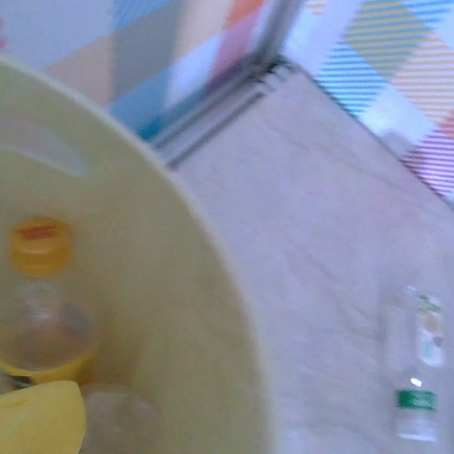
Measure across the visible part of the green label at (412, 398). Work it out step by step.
True span ≈ 3.9 cm
Opposite edges: (396, 397), (434, 401)
Span in the image = sqrt((434 - 396)^2 + (401 - 397)^2) = 38 px
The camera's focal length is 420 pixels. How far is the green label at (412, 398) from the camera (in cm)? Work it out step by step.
Depth = focal length * true span / span in the image = 420 * 3.9 / 38 = 43.1 cm
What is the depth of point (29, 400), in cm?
7.9
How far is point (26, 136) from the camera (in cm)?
15.9
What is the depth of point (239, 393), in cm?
15.4
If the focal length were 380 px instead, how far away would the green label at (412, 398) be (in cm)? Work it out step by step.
Depth = focal length * true span / span in the image = 380 * 3.9 / 38 = 39.0 cm
